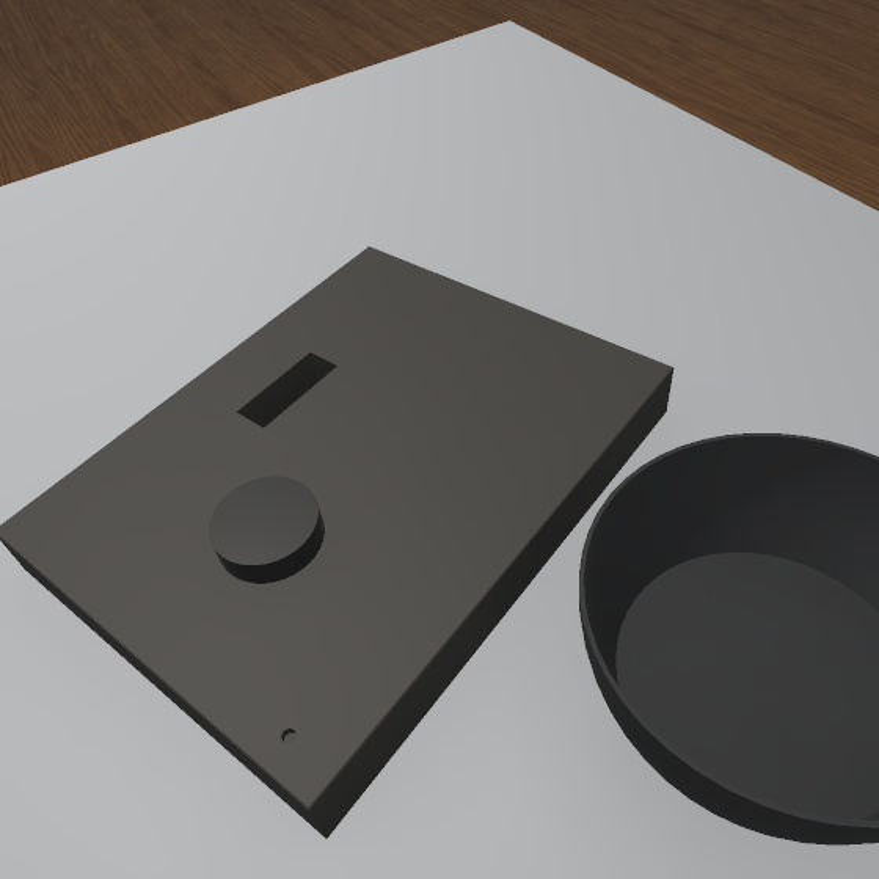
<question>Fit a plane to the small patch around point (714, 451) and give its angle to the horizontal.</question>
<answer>87 deg.</answer>
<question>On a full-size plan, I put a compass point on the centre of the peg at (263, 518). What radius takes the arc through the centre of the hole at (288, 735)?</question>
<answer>8 centimetres.</answer>
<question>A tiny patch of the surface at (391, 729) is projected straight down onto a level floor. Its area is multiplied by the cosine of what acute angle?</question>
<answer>90 deg.</answer>
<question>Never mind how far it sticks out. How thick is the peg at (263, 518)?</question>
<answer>4 centimetres.</answer>
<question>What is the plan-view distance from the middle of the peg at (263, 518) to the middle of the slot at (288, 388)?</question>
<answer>8 centimetres.</answer>
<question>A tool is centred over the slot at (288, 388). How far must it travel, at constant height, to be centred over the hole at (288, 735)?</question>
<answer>15 centimetres.</answer>
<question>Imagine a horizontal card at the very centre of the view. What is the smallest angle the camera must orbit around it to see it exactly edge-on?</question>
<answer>47 deg.</answer>
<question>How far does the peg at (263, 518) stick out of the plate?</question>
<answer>1 centimetre.</answer>
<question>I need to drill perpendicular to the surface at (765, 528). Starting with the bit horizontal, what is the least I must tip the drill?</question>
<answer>22 deg.</answer>
